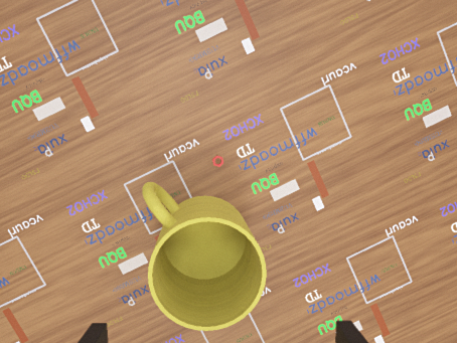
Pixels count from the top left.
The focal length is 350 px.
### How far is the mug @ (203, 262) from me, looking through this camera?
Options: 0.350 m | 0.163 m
0.350 m

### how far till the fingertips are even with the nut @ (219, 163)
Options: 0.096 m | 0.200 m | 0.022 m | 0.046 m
0.200 m

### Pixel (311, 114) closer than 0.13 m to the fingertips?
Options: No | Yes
No

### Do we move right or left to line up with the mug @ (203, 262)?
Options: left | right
left

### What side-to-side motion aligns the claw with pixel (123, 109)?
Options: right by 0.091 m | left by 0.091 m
left by 0.091 m

